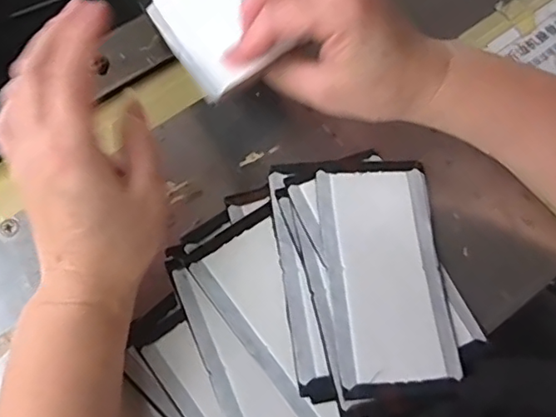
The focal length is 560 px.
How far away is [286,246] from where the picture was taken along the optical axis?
344 mm

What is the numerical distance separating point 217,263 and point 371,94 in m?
0.14

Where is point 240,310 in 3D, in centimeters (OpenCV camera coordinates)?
(-2.2, 6.0, 32.9)

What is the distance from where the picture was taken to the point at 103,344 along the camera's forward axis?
0.903 feet

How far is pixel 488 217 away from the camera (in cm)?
36.6

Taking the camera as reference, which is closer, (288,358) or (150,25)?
(288,358)

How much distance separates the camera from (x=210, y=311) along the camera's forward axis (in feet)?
1.08

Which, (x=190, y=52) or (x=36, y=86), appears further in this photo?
(x=190, y=52)

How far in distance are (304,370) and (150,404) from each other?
0.09m

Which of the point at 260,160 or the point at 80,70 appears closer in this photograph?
the point at 80,70

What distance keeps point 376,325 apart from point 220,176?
14.4cm

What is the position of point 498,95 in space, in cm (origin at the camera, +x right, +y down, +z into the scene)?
(12.7, -6.5, 31.4)

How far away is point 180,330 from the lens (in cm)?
33.0

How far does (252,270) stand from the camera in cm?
34.0

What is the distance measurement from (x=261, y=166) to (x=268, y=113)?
0.154 ft

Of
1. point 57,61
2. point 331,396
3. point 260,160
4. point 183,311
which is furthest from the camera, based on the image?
point 260,160

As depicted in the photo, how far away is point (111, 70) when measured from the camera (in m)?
0.39

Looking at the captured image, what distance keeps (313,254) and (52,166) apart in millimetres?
154

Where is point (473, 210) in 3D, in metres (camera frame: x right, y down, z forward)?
(0.131, 0.001, 0.368)

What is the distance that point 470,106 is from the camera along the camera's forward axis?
0.32 m

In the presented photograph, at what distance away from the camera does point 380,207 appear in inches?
13.86

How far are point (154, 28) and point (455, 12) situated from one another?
22.7 cm

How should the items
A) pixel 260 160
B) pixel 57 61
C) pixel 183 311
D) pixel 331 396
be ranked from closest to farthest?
pixel 57 61 < pixel 331 396 < pixel 183 311 < pixel 260 160
